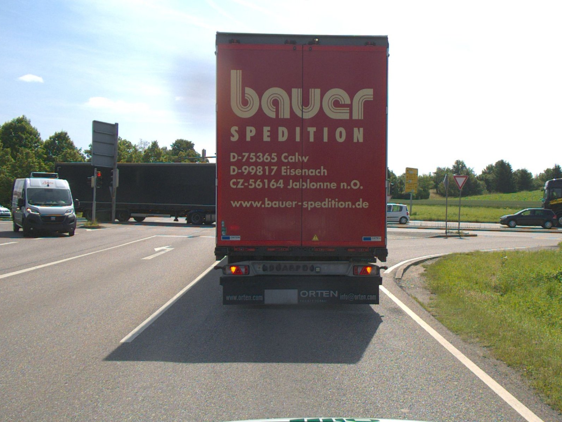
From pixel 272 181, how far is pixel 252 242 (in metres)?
0.92

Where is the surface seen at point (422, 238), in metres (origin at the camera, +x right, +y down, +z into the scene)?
(6.86, 1.27, 27.33)

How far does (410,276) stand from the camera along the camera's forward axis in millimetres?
12956

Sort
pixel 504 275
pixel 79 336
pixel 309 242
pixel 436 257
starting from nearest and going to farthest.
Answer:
pixel 79 336 < pixel 309 242 < pixel 504 275 < pixel 436 257

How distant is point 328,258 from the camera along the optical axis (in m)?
10.5

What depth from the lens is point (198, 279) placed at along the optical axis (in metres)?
11.7

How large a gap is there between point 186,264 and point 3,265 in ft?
14.1

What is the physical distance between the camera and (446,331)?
7070 millimetres

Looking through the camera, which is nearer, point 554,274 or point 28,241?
point 554,274

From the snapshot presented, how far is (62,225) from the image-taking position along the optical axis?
971 inches

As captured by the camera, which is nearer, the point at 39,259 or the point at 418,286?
the point at 418,286

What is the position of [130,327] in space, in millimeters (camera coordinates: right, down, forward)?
(-1879, 1385, 7170)

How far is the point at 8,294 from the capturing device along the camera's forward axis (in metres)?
9.64

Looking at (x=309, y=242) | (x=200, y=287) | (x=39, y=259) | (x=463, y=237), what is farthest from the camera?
(x=463, y=237)

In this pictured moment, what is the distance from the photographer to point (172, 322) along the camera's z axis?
755 centimetres

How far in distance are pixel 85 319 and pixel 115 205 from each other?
3213 cm

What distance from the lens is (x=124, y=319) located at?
25.2 feet

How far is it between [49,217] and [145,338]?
65.1ft

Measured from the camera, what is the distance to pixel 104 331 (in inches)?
277

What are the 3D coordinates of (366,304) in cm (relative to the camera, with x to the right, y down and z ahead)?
(133, 138, 874)

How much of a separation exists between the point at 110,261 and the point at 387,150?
9281 mm

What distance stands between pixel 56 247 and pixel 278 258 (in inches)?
469

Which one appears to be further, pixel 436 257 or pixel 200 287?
pixel 436 257
